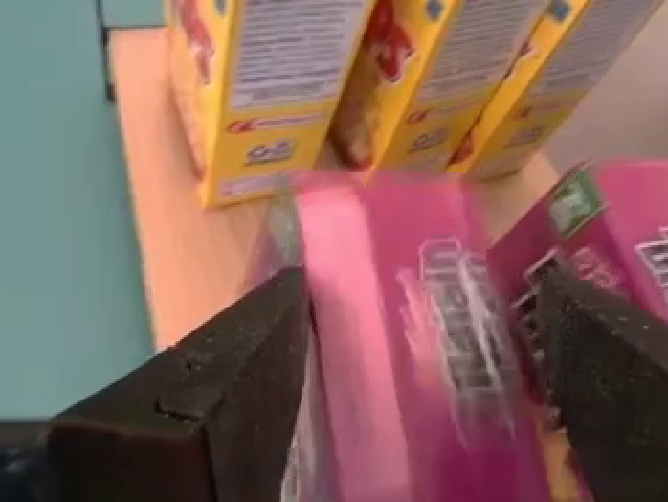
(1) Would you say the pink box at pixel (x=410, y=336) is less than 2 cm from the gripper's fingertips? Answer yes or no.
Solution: Yes
